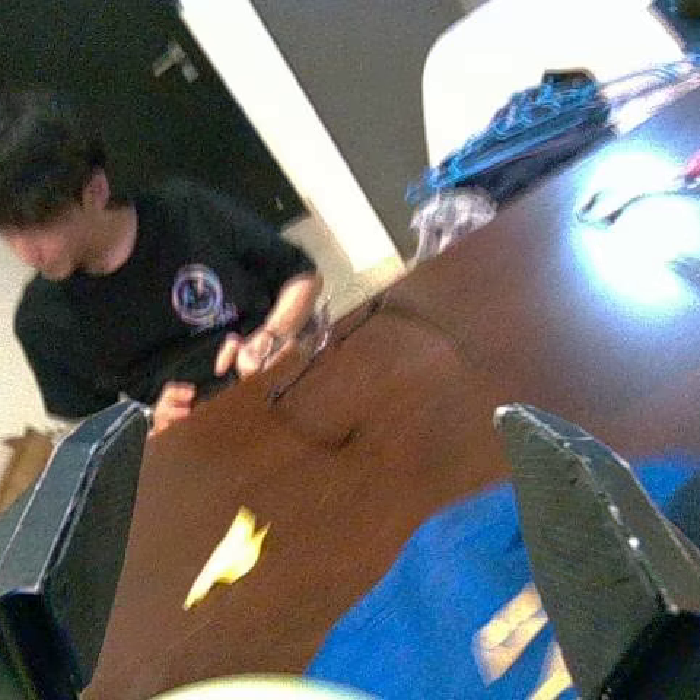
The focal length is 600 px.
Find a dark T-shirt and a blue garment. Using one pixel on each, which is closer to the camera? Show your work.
Dark T-shirt: at (140, 327), depth ≈ 89.9 cm
Blue garment: at (400, 645), depth ≈ 27.5 cm
Comparison: 27.5 < 89.9
Closer: blue garment
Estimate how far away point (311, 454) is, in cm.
41.9
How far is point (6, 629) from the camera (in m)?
0.066
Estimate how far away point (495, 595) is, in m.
0.266
